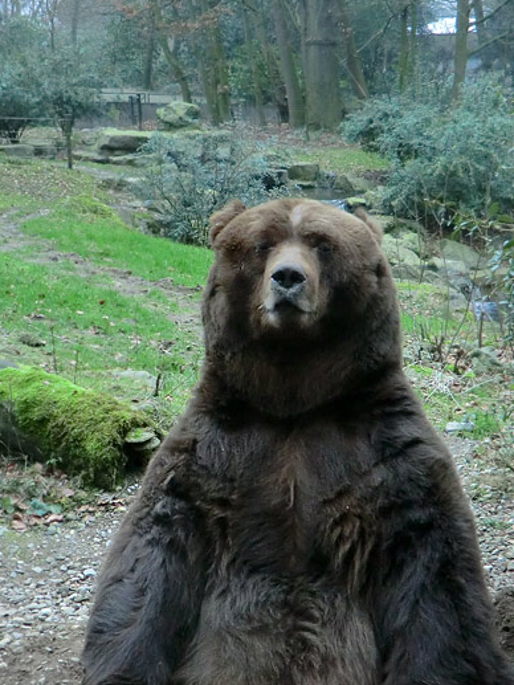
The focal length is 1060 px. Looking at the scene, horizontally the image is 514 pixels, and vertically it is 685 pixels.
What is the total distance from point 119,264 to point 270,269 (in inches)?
526

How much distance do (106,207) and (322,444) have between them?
19137mm

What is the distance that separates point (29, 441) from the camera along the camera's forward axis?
8052 millimetres

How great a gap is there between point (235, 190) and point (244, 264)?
16.8 meters

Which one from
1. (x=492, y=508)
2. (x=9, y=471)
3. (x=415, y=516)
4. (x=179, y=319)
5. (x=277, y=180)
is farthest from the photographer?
(x=277, y=180)

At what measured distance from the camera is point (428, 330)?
12727 mm

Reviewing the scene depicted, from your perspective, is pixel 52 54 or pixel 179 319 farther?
pixel 52 54

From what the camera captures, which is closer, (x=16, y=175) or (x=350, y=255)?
(x=350, y=255)

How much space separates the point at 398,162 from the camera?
2443cm

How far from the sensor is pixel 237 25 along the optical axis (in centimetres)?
3963

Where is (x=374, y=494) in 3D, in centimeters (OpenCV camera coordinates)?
(48, 63, 431)

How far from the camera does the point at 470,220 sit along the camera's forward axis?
6.81m

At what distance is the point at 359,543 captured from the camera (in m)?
4.31

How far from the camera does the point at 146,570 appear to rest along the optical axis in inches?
172

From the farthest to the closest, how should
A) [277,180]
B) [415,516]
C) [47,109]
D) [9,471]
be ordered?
1. [47,109]
2. [277,180]
3. [9,471]
4. [415,516]

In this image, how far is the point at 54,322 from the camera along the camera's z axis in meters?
12.7

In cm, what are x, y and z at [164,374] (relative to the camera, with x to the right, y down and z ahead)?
(-94, 32, 1072)

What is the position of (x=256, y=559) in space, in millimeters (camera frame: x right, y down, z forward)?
(-3, 909, 4375)

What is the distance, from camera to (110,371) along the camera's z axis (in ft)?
34.9

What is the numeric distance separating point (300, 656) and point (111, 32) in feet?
132

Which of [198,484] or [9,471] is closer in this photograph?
[198,484]

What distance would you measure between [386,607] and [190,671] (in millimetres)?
854

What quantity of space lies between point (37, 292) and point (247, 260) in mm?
9989
